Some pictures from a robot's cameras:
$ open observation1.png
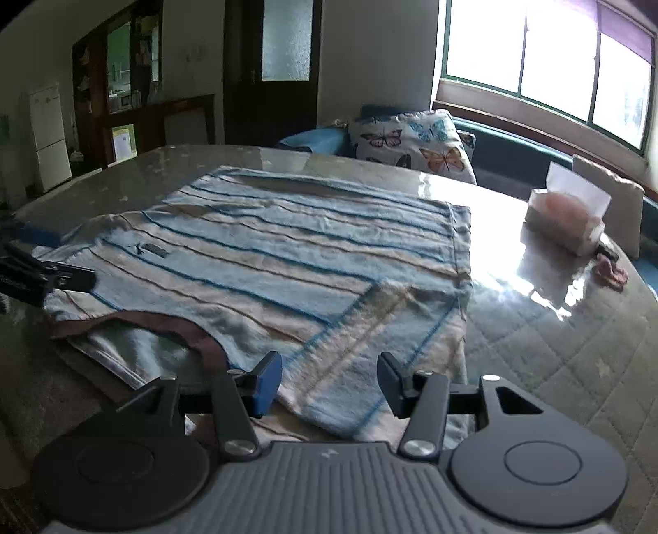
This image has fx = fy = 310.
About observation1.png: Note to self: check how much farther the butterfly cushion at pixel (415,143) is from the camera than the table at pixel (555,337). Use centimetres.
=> About 119.5 centimeters
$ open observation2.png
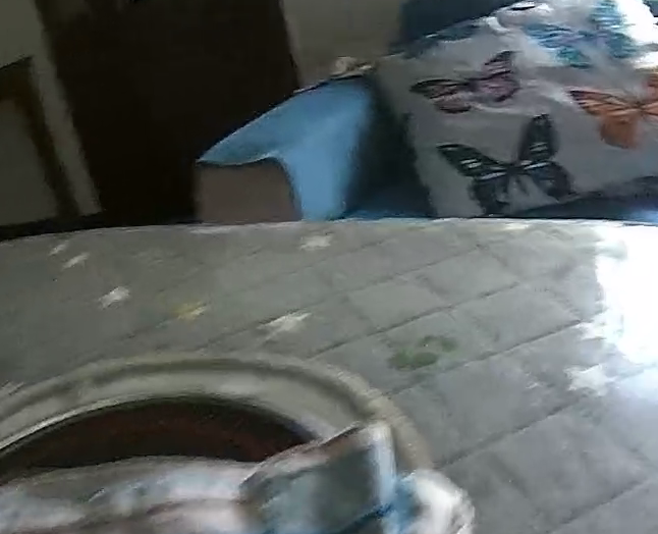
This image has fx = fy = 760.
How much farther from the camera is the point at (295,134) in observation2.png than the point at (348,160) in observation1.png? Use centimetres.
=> 79.6 centimeters
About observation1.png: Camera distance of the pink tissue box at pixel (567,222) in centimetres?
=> About 35.0 centimeters
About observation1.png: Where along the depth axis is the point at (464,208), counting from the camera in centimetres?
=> About 40.9 centimeters
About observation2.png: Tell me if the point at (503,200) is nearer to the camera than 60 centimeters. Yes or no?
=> No
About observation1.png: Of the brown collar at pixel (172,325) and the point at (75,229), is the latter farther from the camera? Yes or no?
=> Yes
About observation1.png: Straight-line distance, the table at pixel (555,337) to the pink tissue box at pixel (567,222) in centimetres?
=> About 24.5 centimeters
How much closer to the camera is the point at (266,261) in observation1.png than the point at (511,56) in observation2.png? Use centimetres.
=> 118.2 centimeters
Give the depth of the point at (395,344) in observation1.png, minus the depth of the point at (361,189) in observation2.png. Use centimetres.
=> -133.0 centimeters
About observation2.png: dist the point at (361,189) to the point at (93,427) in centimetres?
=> About 118.9 centimeters
